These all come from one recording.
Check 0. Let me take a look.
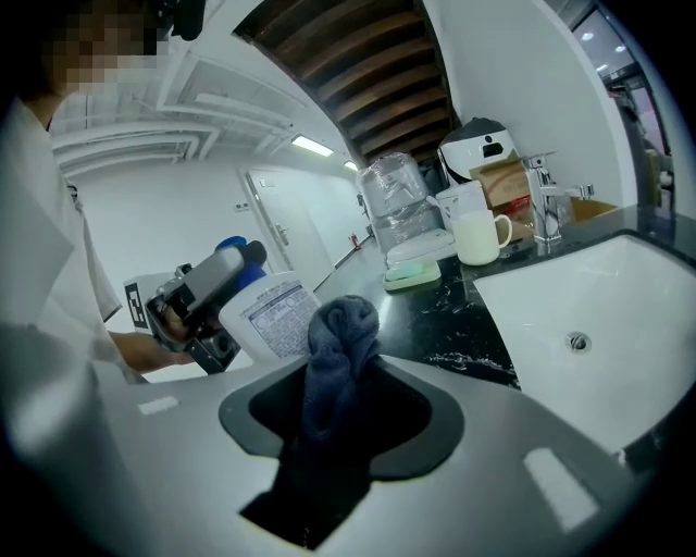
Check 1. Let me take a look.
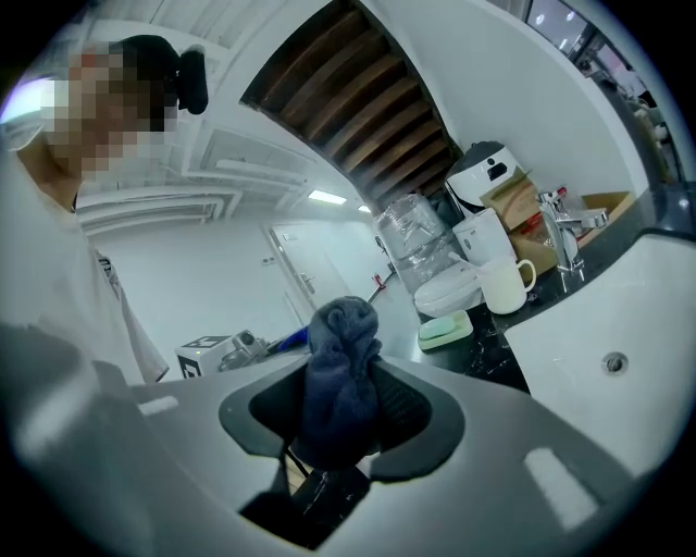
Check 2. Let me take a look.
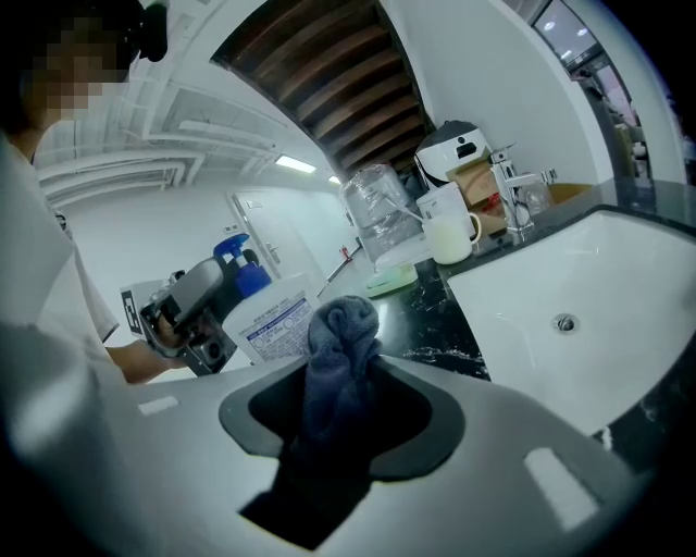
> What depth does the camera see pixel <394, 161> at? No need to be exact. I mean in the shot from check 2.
202 centimetres
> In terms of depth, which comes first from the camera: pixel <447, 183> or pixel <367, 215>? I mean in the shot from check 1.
pixel <447, 183>
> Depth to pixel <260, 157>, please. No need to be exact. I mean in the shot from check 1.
162 centimetres
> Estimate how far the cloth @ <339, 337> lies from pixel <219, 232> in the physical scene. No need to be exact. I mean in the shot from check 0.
199 centimetres
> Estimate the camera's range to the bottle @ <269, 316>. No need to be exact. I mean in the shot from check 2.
11 centimetres
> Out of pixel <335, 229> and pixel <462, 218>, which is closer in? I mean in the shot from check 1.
pixel <462, 218>
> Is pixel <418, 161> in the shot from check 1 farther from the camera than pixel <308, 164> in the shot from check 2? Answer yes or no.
no
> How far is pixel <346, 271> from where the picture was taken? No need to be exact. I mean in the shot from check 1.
323 centimetres
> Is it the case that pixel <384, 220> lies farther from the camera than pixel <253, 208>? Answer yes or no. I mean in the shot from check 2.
no
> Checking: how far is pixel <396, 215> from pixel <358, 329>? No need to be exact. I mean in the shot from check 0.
132 centimetres
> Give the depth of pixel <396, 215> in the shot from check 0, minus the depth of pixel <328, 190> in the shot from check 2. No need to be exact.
-335 centimetres
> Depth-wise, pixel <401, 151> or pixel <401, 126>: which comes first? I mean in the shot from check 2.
pixel <401, 126>
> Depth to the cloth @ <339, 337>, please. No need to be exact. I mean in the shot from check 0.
10 centimetres
